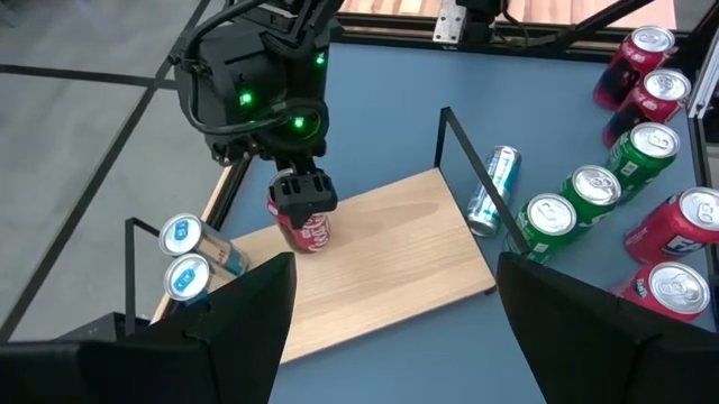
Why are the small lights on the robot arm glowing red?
They aren't red; they're green.
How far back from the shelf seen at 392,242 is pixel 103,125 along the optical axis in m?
About 1.335 meters.
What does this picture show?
A black robot gripper reaches down to a can on a pale wooden board with black metal side frames, with more drink cans standing around it on a blue surface.
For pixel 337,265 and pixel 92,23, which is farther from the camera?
Pixel 92,23.
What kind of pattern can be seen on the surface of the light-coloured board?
Faint wood grain
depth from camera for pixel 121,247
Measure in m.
About 1.533 meters.
